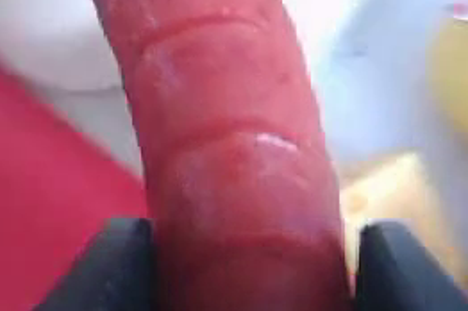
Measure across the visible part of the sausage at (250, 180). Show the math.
Real size ≈ 2.3 cm
Endpoints: (147, 199), (330, 167)
Size in the image = √((330 - 147)² + (199 - 167)²) = 186 px
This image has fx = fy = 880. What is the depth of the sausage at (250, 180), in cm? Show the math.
Distance from the camera = focal length · real size / size in the image = 880 · 2.3 / 186 = 10.9 cm
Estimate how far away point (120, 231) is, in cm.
10.6
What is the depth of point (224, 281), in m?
0.097
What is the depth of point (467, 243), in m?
0.299
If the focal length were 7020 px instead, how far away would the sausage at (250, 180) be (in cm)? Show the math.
Distance from the camera = focal length · real size / size in the image = 7020 · 2.3 / 186 = 86.8 cm
